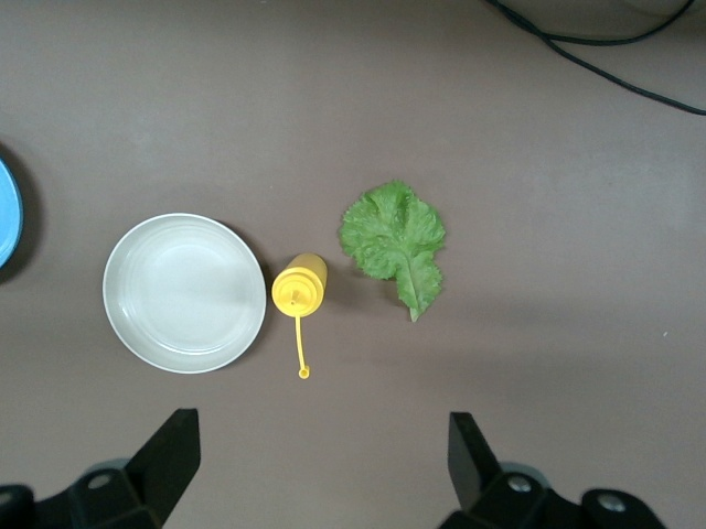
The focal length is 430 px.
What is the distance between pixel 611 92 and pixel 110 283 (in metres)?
0.645

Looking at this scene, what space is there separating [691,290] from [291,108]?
1.798 feet

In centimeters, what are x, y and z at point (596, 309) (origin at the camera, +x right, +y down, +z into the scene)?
(30.6, 5.5, 54.0)

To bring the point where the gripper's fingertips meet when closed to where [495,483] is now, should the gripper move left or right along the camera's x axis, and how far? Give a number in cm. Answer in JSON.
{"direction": "right", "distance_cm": 4.6}

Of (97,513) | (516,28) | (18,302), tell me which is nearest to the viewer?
(97,513)

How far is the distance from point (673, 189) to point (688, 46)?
0.163 meters

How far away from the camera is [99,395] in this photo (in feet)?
1.832

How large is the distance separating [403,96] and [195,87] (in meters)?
0.247

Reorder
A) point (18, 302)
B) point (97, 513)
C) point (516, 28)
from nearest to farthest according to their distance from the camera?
point (97, 513) < point (516, 28) < point (18, 302)

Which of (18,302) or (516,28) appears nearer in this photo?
(516,28)

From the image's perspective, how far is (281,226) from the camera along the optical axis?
0.528 meters

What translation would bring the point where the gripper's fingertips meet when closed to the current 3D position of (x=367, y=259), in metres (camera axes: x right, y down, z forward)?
(0.025, -0.068, 0.349)

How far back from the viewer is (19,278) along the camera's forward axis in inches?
21.19

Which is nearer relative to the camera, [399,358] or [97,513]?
[97,513]

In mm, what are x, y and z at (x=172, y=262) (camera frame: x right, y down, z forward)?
(-227, -4, 529)

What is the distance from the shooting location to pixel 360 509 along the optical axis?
0.580 metres

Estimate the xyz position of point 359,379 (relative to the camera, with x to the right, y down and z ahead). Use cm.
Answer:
(0.4, 14.7, 55.4)

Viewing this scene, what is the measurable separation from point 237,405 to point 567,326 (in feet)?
1.441

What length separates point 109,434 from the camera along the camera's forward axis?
566mm

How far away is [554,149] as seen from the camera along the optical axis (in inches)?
20.20

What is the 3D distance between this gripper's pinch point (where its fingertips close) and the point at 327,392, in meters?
0.408

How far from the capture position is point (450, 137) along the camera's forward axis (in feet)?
1.679

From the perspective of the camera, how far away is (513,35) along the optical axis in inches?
19.51

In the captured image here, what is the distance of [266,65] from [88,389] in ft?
1.553

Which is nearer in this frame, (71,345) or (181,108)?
(181,108)

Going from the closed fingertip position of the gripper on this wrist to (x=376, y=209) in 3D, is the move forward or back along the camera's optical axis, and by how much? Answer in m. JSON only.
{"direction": "forward", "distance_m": 0.349}

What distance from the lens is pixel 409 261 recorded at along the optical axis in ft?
1.690
